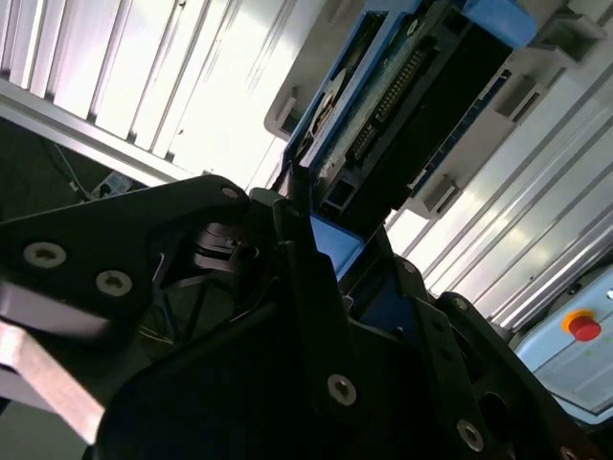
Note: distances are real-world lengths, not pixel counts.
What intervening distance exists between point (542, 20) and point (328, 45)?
182 millimetres

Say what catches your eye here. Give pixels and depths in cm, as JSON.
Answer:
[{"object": "disk", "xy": [411, 96], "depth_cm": 11.1}]

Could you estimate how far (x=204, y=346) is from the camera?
2.70 inches

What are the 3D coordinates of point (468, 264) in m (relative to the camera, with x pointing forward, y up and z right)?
(0.451, -0.043, 0.195)

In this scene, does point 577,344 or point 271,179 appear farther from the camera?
point 577,344

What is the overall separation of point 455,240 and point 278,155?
0.223m

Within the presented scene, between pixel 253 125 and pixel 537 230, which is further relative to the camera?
pixel 537 230

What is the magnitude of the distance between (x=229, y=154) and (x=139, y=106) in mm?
95

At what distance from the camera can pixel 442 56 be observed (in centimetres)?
10.4

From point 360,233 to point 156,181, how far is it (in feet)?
1.060

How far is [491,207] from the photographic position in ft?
1.359

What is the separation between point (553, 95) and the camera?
35.5cm

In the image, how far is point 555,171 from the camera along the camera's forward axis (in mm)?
393

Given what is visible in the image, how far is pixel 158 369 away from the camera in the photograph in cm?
6.2

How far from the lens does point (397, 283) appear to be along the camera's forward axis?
114 millimetres

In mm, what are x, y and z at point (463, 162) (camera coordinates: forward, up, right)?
(380, 66, 159)

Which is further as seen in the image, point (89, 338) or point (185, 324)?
point (185, 324)

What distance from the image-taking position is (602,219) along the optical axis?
42.2 centimetres
